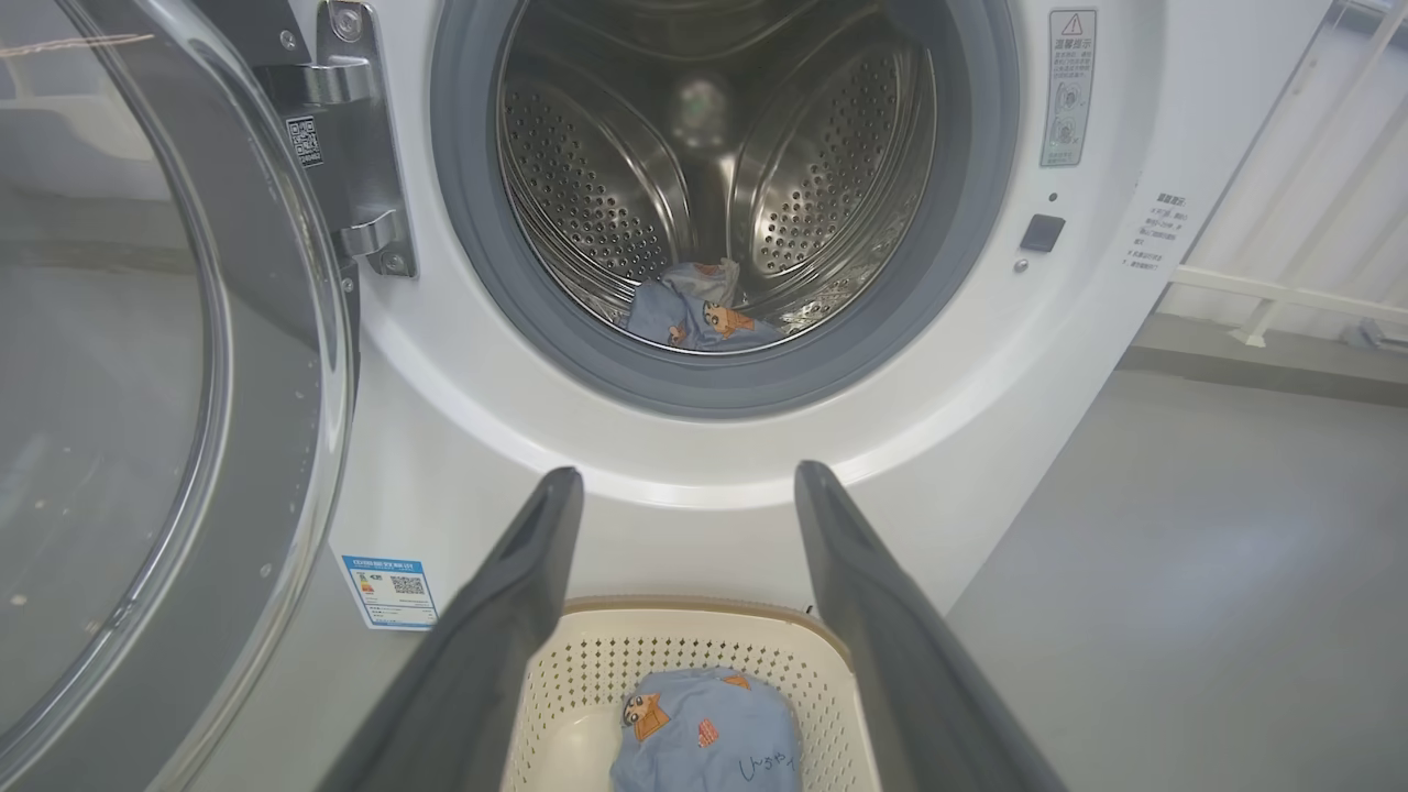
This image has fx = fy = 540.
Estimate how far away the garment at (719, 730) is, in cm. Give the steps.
Actual span: about 14.5 cm
Endpoints: (623, 730), (794, 730)
Span in pixels = 794 - 623 = 171 px
Depth = focal length * actual span / span in pixels = 540 * 14.5 / 171 = 45.8 cm
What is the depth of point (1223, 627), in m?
0.66
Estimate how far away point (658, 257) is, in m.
0.58
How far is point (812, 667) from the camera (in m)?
0.46
